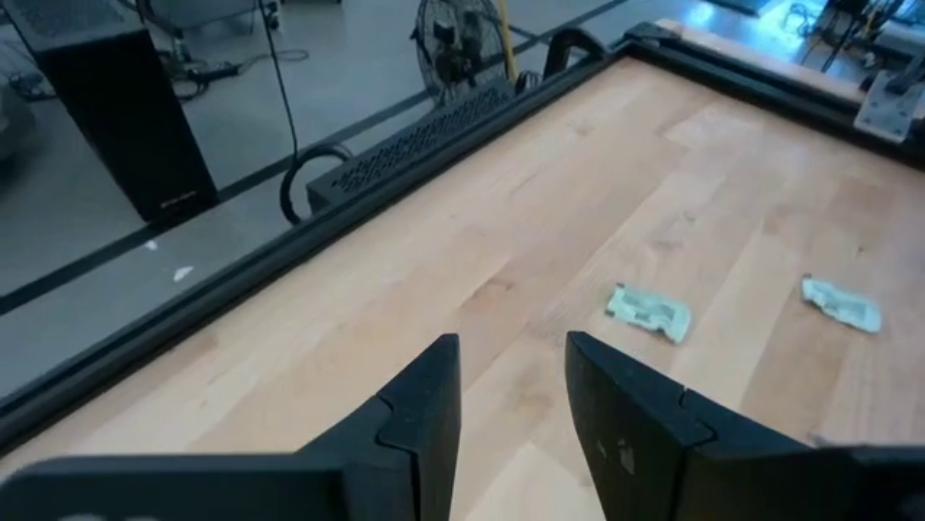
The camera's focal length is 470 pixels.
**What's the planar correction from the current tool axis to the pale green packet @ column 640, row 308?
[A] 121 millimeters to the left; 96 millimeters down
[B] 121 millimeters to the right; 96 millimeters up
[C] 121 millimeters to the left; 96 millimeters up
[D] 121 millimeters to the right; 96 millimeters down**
[D]

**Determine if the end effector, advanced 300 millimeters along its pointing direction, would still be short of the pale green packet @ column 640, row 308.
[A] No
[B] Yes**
[A]

